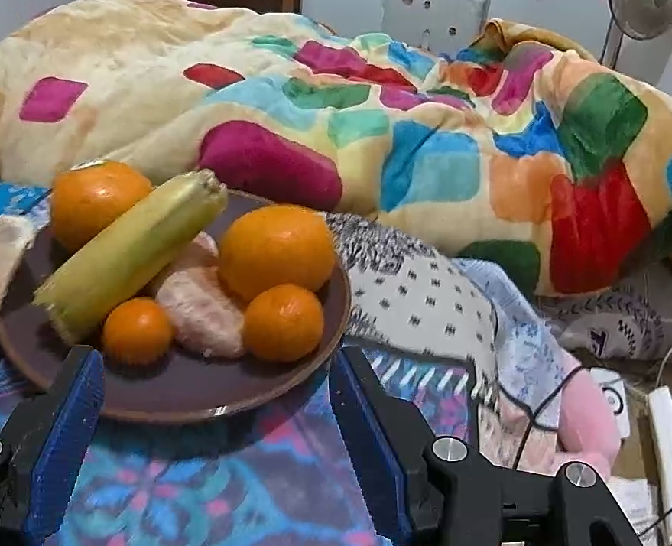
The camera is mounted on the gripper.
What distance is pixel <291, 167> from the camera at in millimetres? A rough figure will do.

Around 461 mm

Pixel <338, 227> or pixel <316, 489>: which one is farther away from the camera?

Pixel <338, 227>

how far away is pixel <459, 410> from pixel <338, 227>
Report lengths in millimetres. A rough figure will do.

Around 161 mm

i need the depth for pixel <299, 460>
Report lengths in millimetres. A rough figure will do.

Around 198 mm

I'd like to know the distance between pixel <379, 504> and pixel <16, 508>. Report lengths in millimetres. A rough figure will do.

Around 64 mm

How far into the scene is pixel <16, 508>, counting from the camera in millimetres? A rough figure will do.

Around 56 mm

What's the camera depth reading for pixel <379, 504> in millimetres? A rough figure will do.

Around 83 mm

